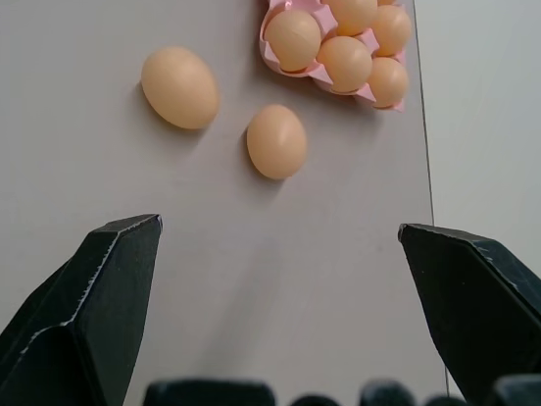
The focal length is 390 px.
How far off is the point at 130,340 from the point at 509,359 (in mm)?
69

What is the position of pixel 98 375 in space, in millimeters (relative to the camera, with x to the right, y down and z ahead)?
(-28, 28, 60)

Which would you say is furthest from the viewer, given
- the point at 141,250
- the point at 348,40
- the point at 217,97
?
the point at 348,40

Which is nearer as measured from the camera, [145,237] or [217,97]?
[145,237]

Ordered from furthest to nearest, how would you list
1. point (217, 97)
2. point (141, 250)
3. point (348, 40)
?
1. point (348, 40)
2. point (217, 97)
3. point (141, 250)

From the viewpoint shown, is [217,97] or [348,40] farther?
[348,40]

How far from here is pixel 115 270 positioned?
0.224 ft

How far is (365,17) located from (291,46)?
75 millimetres

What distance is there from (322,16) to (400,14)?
0.247 ft

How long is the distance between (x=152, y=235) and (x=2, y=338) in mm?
45

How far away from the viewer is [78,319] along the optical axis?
2.20 inches

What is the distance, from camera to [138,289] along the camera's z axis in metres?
0.08

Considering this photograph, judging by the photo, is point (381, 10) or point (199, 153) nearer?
point (199, 153)

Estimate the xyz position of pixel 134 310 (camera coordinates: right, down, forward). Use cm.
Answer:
(-2.9, 2.3, 8.1)

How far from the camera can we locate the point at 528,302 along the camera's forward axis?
62 mm

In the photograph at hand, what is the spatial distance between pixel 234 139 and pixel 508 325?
0.20 m

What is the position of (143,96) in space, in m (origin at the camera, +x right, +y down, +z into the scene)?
(-0.071, -0.060, 0.214)

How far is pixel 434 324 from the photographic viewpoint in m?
0.09

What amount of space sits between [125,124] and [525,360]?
198 millimetres

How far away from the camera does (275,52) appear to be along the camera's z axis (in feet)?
0.82

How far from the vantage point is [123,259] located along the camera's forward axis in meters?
0.07

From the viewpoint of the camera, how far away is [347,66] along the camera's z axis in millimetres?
270

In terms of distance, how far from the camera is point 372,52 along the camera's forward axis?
0.995ft
